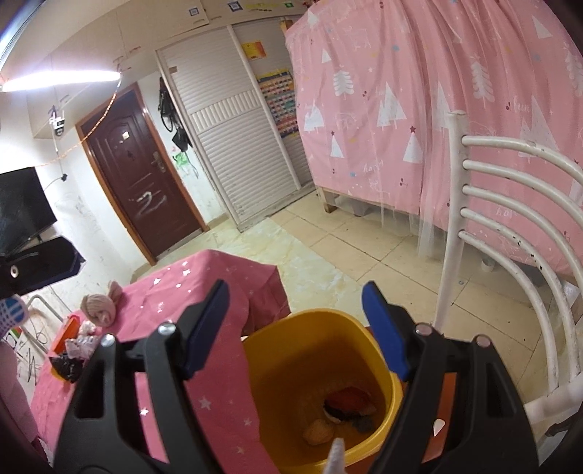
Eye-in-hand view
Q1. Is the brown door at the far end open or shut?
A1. Shut

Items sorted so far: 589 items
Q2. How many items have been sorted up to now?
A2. So far, 589 items have been sorted.

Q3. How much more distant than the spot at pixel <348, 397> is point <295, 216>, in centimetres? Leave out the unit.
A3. 170.2

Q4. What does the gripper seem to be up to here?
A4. It seems to be reaching toward a round tub with a few dark and tan items in it.

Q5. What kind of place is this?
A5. A tiled room in a home

